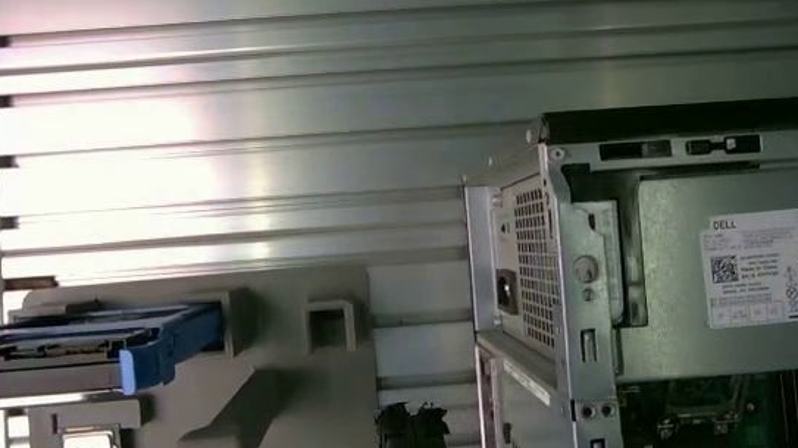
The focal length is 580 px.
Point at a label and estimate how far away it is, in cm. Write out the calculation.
Pixel: (773, 268)
Opposite edges: (770, 210), (780, 321)
Size in the image = sqrt((780 - 770)**2 + (321 - 210)**2) = 111 px
Actual size ~ 4.2 cm
Distance from the camera = focal length * actual size / size in the image = 580 * 4.2 / 111 = 21.9 cm
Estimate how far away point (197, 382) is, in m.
0.36
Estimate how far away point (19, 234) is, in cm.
37.2
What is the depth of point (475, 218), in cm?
36.6
